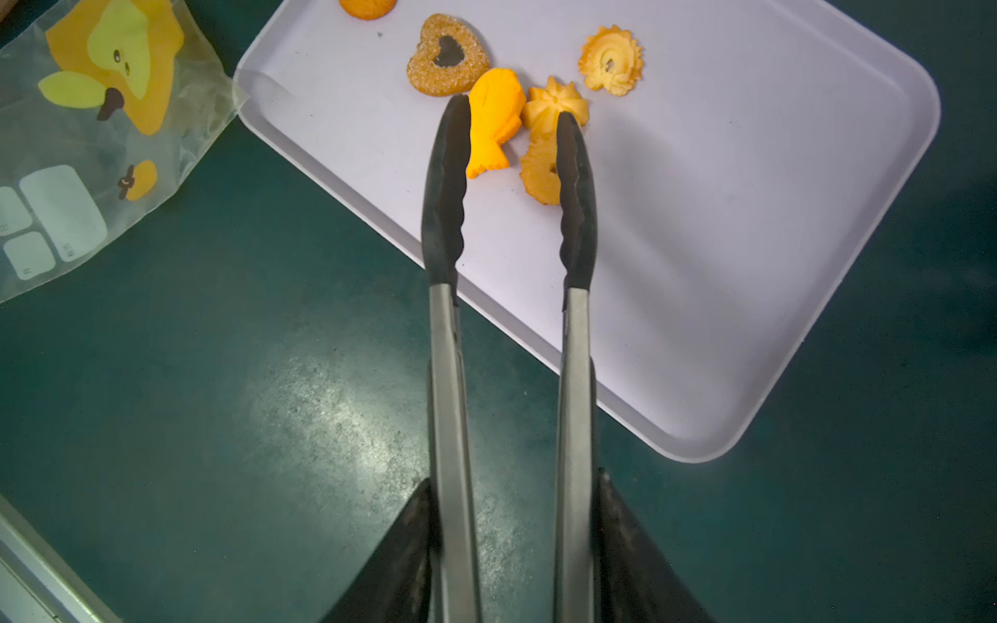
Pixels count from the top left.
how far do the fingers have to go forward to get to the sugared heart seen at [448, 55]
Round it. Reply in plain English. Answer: The along-axis distance from the fingertips to the sugared heart seen at [448, 55] works out to 0.21 m.
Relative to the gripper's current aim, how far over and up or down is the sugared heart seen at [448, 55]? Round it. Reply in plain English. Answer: Relative to where the gripper currently aims, the sugared heart seen at [448, 55] lies 0.04 m to the left and 0.12 m up.
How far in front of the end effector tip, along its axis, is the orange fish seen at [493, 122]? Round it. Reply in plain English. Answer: Ignoring sideways offset, the orange fish seen at [493, 122] is ahead of the fingertips along the gripper's pointing direction by 0.18 m.
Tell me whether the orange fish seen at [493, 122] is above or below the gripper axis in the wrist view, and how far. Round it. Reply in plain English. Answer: In the gripper frame, the vertical correction needed to align with the orange fish seen at [493, 122] is 0.08 m up.
